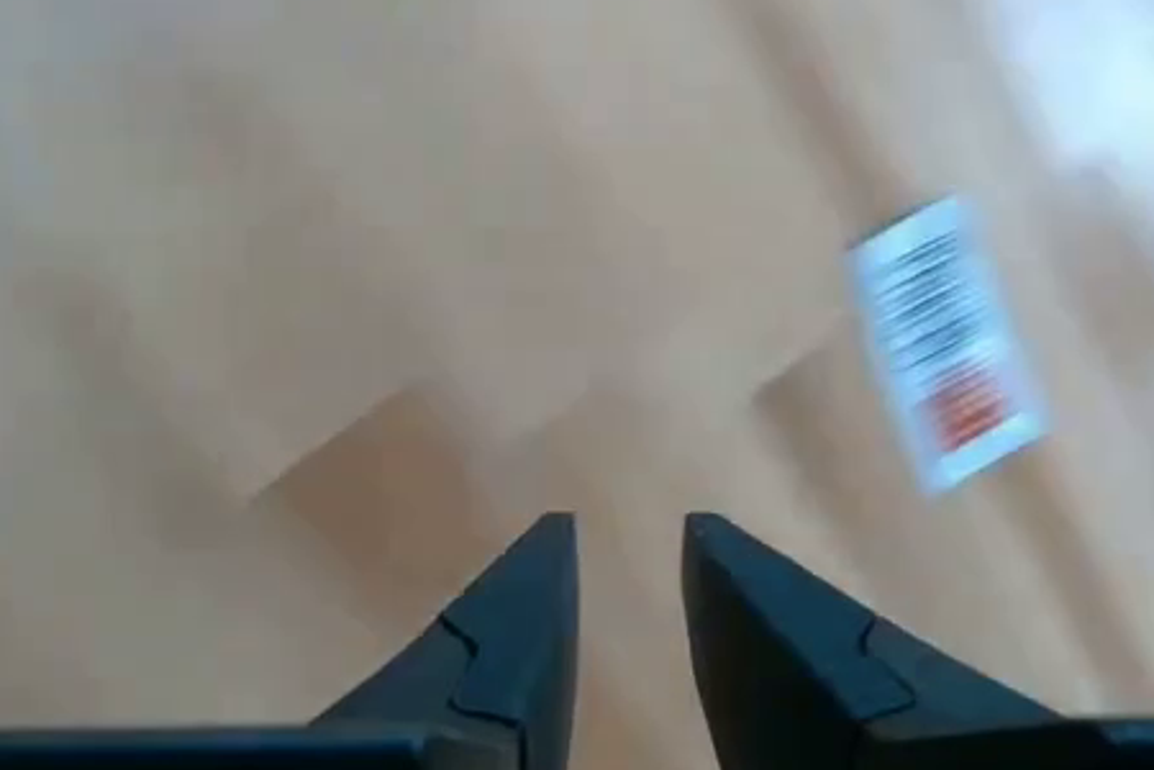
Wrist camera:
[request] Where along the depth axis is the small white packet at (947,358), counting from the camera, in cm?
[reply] Roughly 19.6 cm from the viewpoint.
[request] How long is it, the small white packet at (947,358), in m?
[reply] It comes to about 0.063 m.
